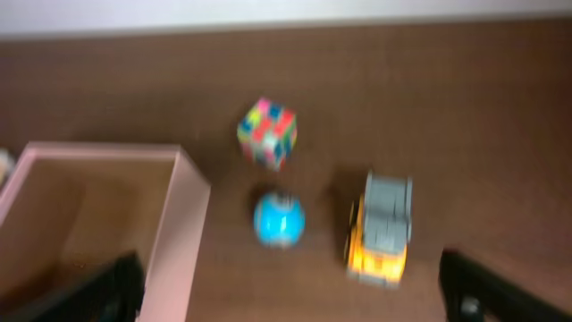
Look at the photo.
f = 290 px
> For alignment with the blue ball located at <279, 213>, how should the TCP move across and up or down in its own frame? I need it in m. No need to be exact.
Left: 0.01 m and down: 0.11 m
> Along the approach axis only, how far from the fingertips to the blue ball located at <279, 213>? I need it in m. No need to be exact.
0.19 m
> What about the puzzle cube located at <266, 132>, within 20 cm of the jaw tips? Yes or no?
No
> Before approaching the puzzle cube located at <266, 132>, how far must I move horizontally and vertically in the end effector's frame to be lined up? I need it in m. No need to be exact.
Left: 0.02 m and down: 0.05 m
